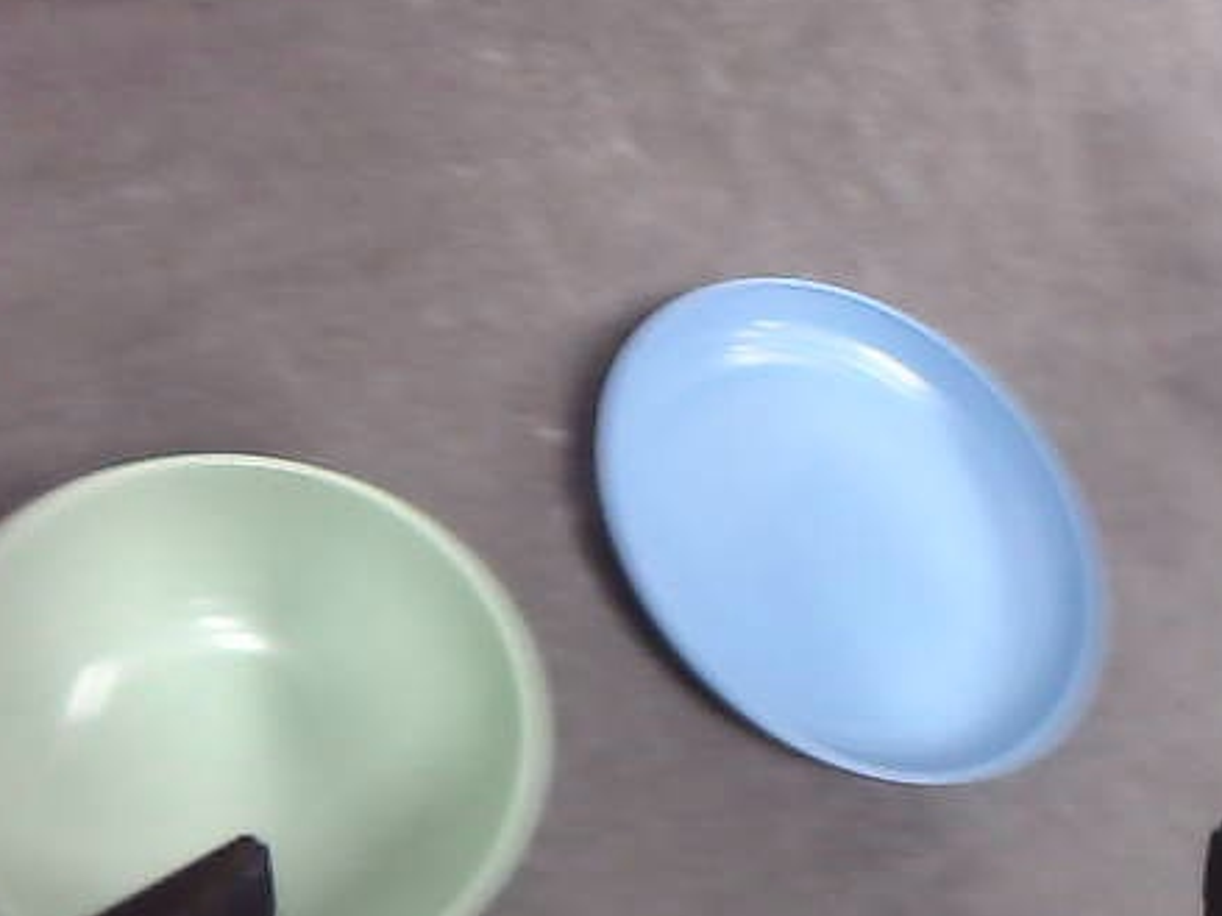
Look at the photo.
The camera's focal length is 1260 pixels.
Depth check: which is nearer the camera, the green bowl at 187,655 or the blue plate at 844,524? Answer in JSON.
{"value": "green bowl"}
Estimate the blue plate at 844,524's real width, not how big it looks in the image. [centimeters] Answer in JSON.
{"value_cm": 20.7}
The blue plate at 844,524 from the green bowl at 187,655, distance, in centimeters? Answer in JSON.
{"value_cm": 23.0}
